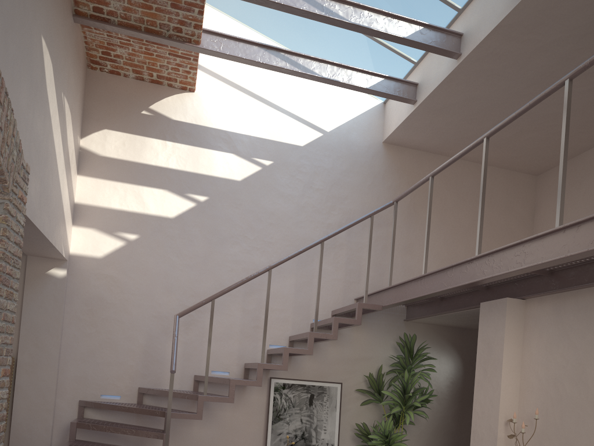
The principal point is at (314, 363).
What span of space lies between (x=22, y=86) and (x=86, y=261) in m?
2.36

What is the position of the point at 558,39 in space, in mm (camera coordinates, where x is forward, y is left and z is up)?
(4500, -2089, 2774)

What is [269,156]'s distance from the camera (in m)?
6.29

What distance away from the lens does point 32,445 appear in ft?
18.0

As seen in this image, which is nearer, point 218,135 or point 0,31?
point 0,31

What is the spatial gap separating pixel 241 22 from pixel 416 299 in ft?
13.2

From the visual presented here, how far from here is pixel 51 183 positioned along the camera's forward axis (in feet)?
15.1

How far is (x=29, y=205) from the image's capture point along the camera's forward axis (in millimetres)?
3978

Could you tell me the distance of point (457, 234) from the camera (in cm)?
699

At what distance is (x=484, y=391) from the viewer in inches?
185

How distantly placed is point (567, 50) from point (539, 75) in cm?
41

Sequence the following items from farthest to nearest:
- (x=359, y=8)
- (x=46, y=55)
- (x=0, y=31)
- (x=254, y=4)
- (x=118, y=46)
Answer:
(x=254, y=4) → (x=118, y=46) → (x=359, y=8) → (x=46, y=55) → (x=0, y=31)

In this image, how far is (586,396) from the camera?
380cm

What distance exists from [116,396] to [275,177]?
315cm

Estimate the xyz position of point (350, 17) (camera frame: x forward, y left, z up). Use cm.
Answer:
(464, -32, 305)

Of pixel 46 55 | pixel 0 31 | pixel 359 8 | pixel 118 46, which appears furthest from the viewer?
pixel 118 46

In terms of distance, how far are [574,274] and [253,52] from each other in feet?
12.5

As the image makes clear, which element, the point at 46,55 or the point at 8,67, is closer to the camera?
the point at 8,67

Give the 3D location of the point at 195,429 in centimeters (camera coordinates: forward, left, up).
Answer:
(603, 137, -75)

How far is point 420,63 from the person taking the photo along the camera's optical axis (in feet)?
18.9

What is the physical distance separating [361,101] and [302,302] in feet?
8.74

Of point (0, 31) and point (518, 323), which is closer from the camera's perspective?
point (0, 31)

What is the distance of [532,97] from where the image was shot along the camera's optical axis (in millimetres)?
5407
